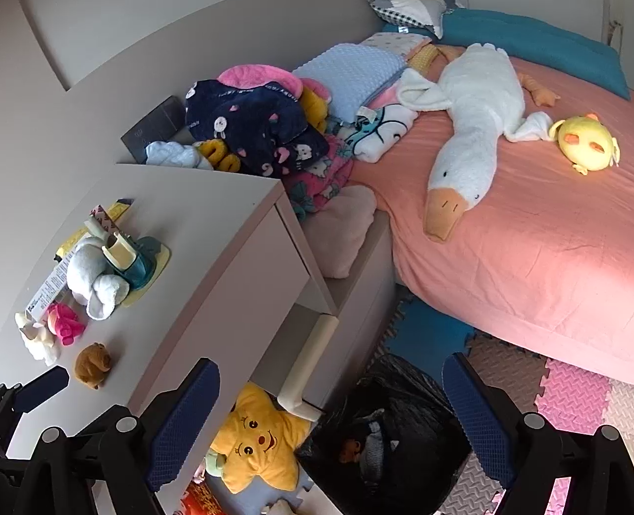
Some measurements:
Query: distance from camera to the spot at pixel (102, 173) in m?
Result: 0.535
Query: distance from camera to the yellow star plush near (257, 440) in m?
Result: 0.744
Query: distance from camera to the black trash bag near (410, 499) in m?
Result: 0.589
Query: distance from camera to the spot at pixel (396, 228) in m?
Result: 0.696
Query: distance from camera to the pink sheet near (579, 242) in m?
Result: 0.479
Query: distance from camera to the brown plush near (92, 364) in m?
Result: 0.218
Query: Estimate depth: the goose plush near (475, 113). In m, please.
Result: 0.626
